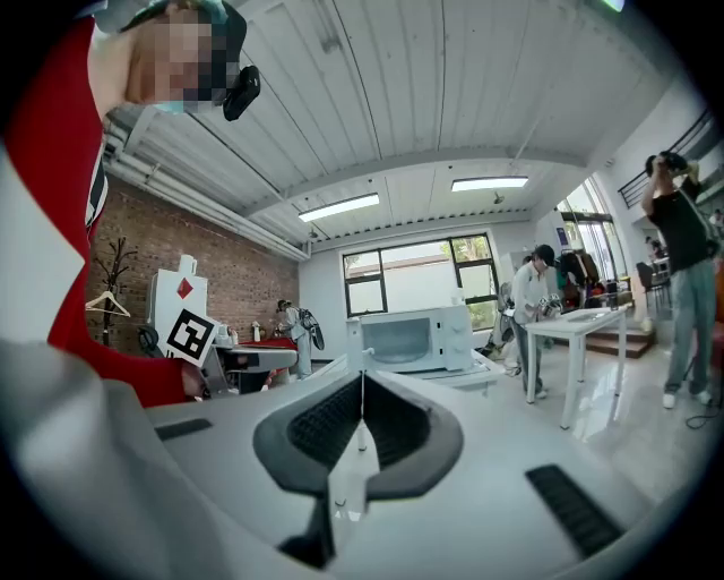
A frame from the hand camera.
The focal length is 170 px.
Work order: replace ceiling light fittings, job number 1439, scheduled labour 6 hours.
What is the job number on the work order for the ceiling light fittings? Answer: The job number is 1439.
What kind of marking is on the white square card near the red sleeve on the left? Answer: It has a bold black-and-white blocky pattern, like a printed square marker.
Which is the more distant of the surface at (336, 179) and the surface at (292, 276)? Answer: The surface at (292, 276)
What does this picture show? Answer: It shows a wide-angle view from a gripper in a bright workspace, with several people, tables and household-style items around the room.
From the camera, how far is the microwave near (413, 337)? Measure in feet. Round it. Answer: Roughly 2 feet
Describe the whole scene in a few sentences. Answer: A bright indoor space with a white ceiling, a brick wall and large windows is seen through a fisheye lens. A dark-padded gripper is in the foreground, with a white microwave beyond it and a person in red leaning in from the left. Other people stand around the room, including some near white tables on the right.
